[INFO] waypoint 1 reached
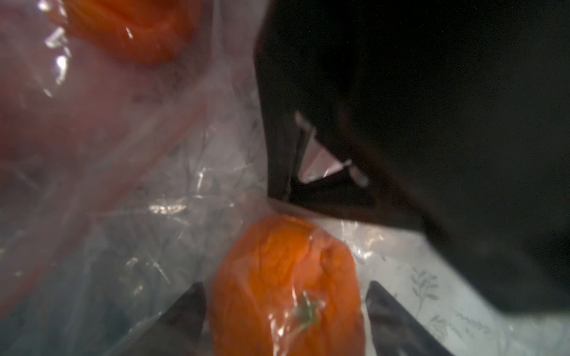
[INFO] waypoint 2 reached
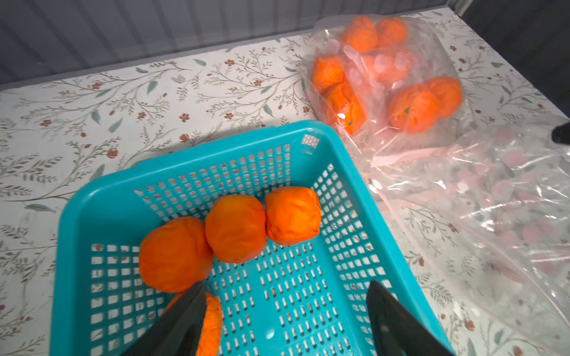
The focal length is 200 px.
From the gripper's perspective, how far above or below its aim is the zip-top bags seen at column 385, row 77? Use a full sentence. In the wrist camera image, the vertical offset of the zip-top bags seen at column 385, row 77 from the gripper's pointing line is 7.7 cm up.
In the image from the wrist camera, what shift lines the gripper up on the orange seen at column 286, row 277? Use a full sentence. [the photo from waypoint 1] To point right at the orange seen at column 286, row 277, I need to shift 0.0 cm to the right and 2.1 cm up.
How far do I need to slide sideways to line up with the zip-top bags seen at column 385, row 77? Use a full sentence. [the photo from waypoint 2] Lining my fingers up with the zip-top bags seen at column 385, row 77 takes a sideways move of 17.0 cm to the right.
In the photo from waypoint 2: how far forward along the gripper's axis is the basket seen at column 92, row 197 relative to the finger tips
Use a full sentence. The fingertips would come level with the basket seen at column 92, row 197 after a forward move of 8.4 cm.
